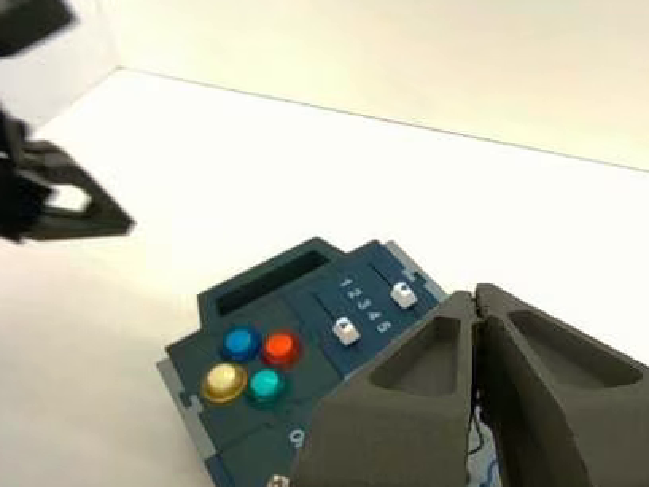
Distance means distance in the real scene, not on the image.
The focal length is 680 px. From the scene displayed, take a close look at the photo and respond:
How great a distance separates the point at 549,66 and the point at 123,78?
25.81 inches

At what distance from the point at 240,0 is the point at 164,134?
20.6 centimetres

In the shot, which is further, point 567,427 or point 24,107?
point 24,107

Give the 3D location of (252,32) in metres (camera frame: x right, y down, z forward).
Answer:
(-0.092, -0.279, 0.900)

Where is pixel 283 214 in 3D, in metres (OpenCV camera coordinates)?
(-0.042, -0.034, 0.785)

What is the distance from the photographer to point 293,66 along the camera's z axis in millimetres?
901

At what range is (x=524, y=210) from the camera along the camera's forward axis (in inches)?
28.67

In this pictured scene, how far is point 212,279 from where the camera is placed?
2.401ft

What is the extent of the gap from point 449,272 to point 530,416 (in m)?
0.594

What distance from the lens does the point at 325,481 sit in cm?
7.3

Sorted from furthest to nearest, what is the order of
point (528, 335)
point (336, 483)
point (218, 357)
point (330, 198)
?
point (330, 198) → point (218, 357) → point (528, 335) → point (336, 483)

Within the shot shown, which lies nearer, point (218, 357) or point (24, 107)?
point (218, 357)

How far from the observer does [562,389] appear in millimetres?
86

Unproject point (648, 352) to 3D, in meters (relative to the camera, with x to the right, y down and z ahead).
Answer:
(0.290, 0.099, 0.576)

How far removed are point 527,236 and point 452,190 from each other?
0.367 feet

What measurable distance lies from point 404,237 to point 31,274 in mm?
401

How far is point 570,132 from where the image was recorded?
75.7 cm

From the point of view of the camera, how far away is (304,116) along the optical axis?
922 millimetres

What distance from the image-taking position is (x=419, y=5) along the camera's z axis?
29.37 inches

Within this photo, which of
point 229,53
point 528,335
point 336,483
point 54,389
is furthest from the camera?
point 229,53

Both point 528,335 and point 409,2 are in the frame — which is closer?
point 528,335

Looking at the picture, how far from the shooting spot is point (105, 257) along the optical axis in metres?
0.783

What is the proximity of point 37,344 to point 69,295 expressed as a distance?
0.062 meters
